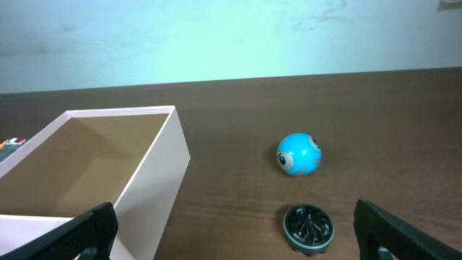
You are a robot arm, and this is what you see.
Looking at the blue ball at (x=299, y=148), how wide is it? 5.8 centimetres
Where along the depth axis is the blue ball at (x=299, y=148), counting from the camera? Around 30.9 centimetres.
